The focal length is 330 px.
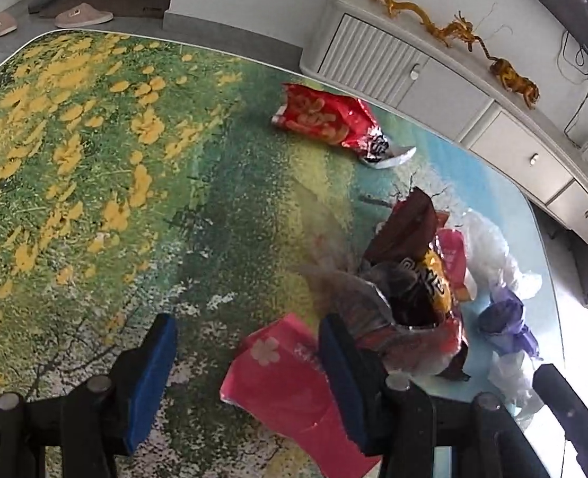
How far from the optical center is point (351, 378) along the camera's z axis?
0.283 feet

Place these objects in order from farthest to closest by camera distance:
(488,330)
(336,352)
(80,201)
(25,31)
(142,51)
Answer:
(25,31) → (142,51) → (488,330) → (80,201) → (336,352)

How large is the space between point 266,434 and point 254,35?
1.35 m

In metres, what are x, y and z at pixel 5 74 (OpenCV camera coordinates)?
(-0.241, -0.144, 0.168)

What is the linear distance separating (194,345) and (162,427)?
0.130 ft

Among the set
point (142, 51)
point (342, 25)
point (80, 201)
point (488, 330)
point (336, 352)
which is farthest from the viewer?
point (342, 25)

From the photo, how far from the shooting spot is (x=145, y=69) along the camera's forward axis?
0.21 metres

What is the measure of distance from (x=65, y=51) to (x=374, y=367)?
1.068 ft

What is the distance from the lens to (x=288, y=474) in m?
0.12

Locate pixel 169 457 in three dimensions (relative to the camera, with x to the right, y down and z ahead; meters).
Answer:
(-0.047, 0.089, 0.103)

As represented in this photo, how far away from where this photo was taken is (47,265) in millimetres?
122

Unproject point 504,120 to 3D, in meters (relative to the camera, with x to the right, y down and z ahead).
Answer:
(0.776, -0.412, 0.940)

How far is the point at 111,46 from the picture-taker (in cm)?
22.0

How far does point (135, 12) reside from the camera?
1126mm

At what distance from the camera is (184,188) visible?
17.1cm

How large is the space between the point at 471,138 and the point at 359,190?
3.562 feet

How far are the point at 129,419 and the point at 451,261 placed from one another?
178mm

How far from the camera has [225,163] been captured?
0.622ft

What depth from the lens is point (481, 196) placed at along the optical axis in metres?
0.28

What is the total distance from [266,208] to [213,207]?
3.0 centimetres

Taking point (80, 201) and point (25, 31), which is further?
point (25, 31)

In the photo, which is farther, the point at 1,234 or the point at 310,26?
the point at 310,26
